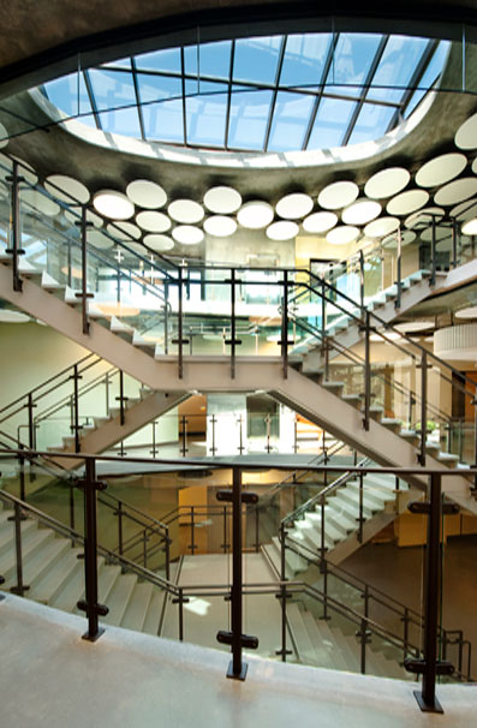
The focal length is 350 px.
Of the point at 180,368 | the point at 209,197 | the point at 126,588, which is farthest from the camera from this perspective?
the point at 209,197

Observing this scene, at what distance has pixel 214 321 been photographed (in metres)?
4.79

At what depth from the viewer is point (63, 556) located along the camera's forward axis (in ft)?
11.9

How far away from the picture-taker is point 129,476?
226 centimetres

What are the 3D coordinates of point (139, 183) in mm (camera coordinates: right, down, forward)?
(-2114, -3880, 7516)

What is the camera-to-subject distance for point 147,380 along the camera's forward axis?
421 centimetres

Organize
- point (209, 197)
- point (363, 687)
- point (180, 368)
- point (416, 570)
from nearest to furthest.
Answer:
1. point (363, 687)
2. point (416, 570)
3. point (180, 368)
4. point (209, 197)

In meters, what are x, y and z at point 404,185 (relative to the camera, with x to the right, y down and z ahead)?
(3.66, -3.94, 7.73)

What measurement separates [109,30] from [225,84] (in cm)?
94

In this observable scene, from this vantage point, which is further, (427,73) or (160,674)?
(427,73)

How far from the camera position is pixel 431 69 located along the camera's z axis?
132 inches

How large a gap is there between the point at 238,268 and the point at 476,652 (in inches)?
270

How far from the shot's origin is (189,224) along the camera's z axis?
8875mm

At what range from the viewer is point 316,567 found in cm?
363

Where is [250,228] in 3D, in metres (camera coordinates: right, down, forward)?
(0.33, -3.71, 9.60)

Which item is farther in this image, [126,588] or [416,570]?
[126,588]

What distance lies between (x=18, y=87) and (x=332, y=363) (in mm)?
4139

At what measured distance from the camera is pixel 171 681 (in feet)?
4.07

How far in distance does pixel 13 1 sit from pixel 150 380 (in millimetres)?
3240

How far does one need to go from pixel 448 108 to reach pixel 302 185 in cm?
301

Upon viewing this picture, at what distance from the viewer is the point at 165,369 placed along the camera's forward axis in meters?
4.28

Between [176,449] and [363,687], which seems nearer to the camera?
[363,687]

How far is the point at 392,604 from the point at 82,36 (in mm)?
5149
